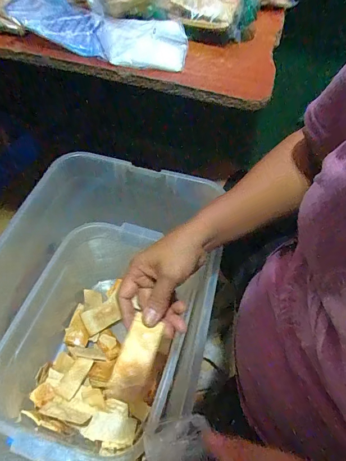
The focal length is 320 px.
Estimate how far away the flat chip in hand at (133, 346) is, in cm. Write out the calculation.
Endpoints: (139, 312), (110, 388)
True size: about 8.5 cm
Size in the image = sqrt((139 - 110)^2 + (388 - 312)^2) = 81 px
Distance from the camera = focal length * true size / size in the image = 320 * 8.5 / 81 = 33.6 cm
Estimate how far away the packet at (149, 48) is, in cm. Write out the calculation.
Endpoints: (100, 37), (188, 46)
True size: about 12.2 cm
Size in the image = sqrt((188 - 100)^2 + (46 - 37)^2) = 88 px
Distance from the camera = focal length * true size / size in the image = 320 * 12.2 / 88 = 44.4 cm
